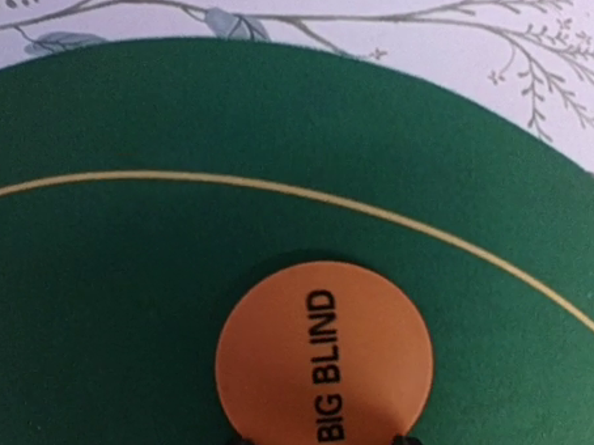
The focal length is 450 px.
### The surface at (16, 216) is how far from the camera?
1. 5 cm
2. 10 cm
2

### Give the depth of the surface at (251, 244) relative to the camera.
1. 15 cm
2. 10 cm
2

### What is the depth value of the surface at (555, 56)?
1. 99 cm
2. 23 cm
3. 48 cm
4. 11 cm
4

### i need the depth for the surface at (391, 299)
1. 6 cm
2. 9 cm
2

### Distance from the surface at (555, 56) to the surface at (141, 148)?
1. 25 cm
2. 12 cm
2

